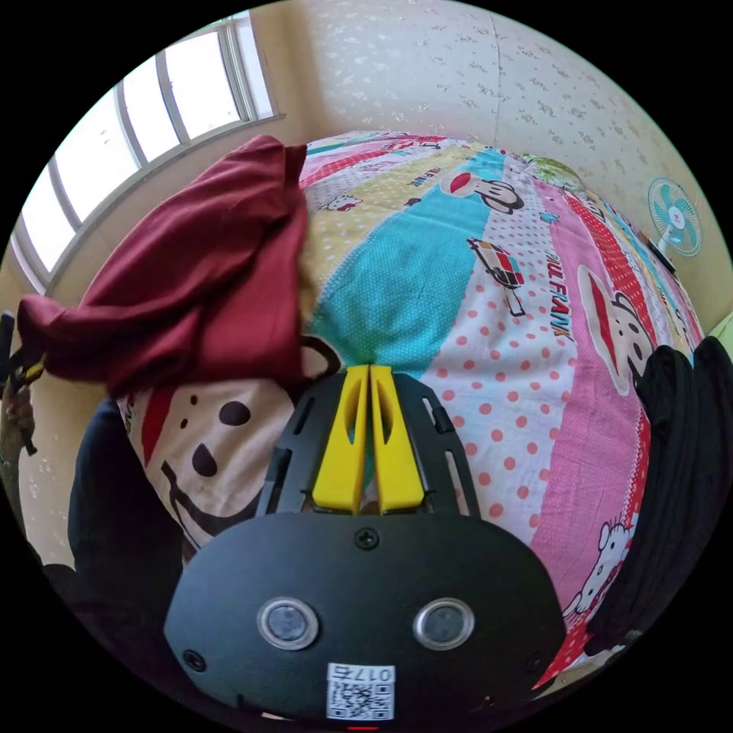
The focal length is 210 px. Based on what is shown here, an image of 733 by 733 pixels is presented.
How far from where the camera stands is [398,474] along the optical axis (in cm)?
6.6

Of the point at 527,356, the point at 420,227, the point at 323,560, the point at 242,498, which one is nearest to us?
the point at 323,560

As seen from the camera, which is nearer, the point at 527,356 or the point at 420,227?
the point at 527,356

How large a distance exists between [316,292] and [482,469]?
0.183 meters

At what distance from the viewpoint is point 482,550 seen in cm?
3.9

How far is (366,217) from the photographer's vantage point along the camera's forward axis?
23.4 centimetres

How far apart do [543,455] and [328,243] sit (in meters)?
0.273

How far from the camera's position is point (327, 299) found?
0.563 ft

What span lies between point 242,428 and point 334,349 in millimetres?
85

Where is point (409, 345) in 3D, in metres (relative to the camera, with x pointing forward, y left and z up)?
(0.158, -0.032, 0.022)

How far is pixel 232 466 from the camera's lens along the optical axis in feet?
0.370

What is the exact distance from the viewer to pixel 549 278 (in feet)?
0.614

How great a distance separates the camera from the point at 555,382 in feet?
0.429

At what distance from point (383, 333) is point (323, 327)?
1.87 inches

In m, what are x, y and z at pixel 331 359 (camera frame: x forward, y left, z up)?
(0.151, 0.025, 0.011)

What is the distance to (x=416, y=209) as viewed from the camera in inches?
9.92

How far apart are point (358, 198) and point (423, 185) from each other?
146 millimetres

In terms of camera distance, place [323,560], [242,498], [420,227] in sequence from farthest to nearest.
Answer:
[420,227], [242,498], [323,560]

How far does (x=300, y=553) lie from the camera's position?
0.131ft

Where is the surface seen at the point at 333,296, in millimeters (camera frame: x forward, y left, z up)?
(173, 29, 66)

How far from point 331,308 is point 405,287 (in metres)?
0.068

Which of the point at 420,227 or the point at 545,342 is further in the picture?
the point at 420,227
